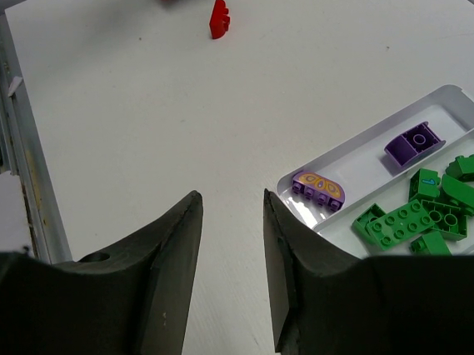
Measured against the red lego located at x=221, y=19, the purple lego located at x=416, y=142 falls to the right in the image.
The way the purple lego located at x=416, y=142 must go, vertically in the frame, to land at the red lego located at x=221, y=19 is up.
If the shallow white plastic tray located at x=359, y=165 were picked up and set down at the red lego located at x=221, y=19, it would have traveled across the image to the left.
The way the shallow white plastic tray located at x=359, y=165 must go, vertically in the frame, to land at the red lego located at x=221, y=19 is up.
